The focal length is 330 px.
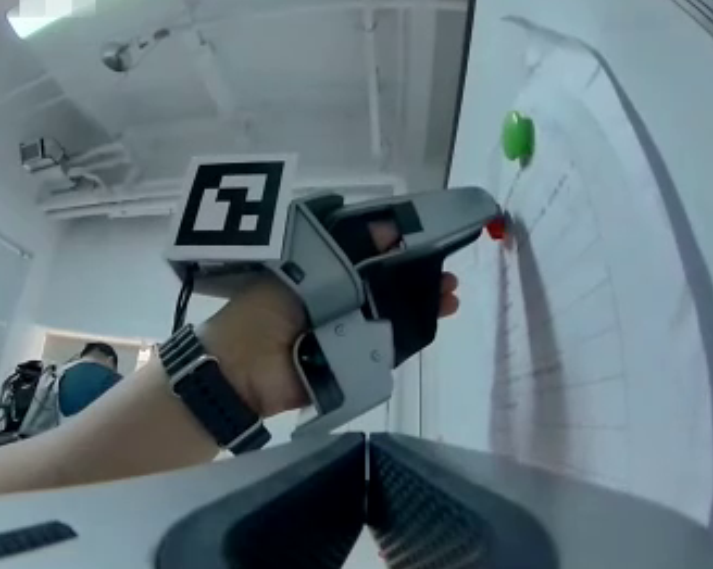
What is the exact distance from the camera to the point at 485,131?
0.818ft

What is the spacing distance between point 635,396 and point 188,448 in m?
0.198

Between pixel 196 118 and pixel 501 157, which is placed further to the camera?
pixel 196 118

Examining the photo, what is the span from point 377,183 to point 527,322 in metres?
2.027

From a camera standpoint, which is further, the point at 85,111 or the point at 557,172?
the point at 85,111

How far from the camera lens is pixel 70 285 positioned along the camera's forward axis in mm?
2569

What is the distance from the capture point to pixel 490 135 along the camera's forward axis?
23.9cm

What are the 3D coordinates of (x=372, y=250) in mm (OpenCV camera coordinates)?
(9, -18, 177)

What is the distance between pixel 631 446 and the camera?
0.254 ft

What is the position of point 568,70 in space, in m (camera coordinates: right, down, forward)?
(0.090, -0.091, 0.109)

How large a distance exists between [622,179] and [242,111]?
2837 millimetres

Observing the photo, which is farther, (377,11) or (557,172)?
(377,11)

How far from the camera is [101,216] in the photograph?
276.0 cm

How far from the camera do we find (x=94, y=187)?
2470 millimetres

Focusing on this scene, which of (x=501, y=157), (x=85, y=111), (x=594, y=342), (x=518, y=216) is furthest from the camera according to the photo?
(x=85, y=111)

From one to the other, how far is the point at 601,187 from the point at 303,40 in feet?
7.727

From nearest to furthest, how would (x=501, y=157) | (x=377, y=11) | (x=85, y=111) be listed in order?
(x=501, y=157)
(x=377, y=11)
(x=85, y=111)

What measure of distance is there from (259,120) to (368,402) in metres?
2.836

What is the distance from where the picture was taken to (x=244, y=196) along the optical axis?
0.158 m

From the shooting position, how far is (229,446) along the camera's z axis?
15.6 cm

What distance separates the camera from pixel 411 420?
194.9cm

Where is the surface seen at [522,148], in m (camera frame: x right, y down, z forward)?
(0.093, -0.076, 0.164)

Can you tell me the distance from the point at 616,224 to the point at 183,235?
0.601 feet
